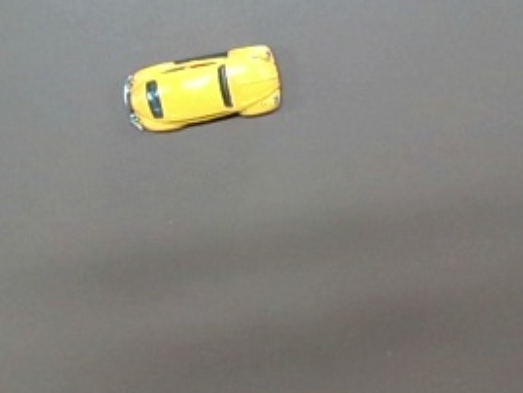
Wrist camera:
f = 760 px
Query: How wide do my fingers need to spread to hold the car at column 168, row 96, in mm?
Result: 45
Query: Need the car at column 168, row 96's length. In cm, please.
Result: 11.2
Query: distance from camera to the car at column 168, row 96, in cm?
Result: 51.9
